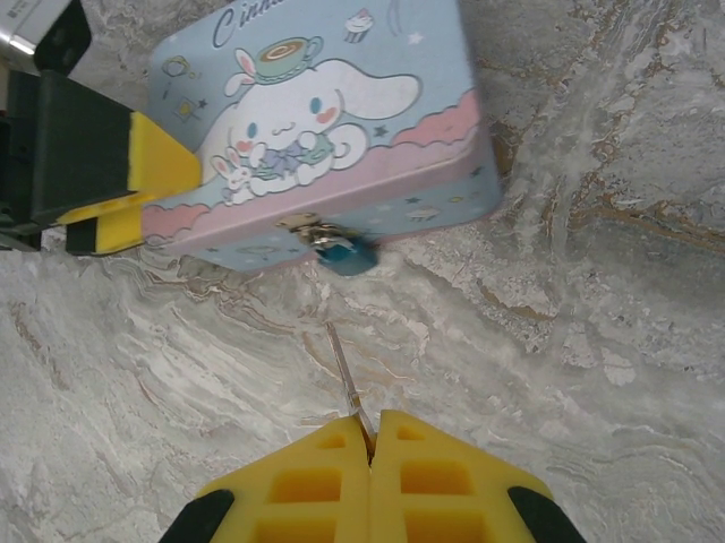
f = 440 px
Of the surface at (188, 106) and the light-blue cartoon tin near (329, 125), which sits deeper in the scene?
The surface at (188, 106).
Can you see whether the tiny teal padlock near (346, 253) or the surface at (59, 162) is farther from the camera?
The tiny teal padlock near (346, 253).
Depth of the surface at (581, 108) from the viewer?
0.221 metres.
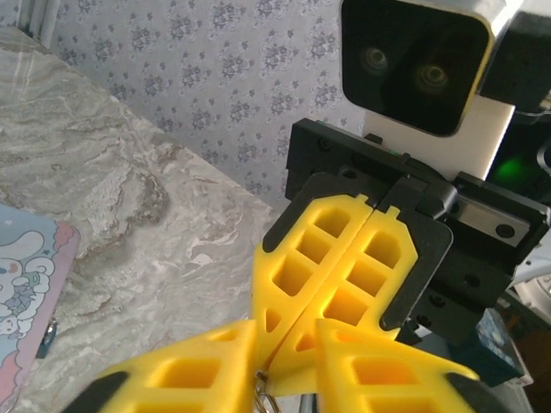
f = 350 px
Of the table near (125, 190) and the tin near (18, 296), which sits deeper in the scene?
The table.
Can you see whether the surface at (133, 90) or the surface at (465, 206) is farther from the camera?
The surface at (133, 90).
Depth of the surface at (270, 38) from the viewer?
0.568 metres.
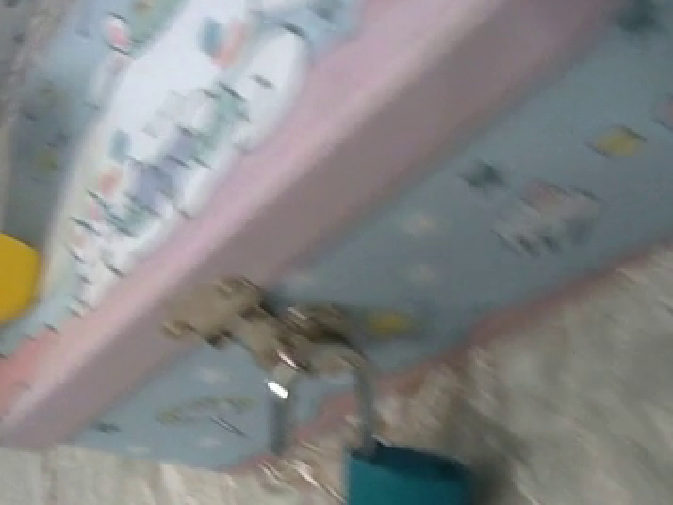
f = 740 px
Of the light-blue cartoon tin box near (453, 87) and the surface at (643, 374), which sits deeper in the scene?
The surface at (643, 374).
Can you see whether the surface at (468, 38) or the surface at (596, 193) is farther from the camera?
The surface at (596, 193).
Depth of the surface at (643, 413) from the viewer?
0.131 metres.
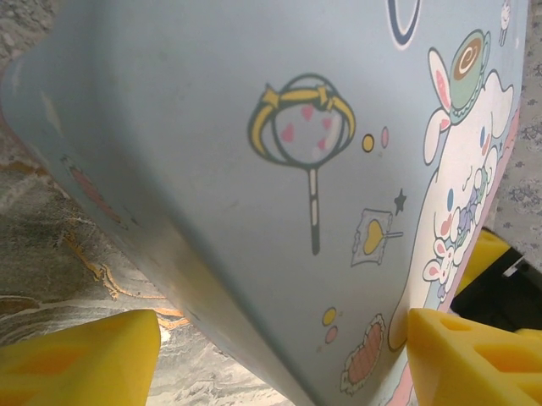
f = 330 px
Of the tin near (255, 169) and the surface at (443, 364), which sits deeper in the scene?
The surface at (443, 364).
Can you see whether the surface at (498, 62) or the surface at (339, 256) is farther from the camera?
The surface at (498, 62).
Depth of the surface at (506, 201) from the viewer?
0.593 metres.
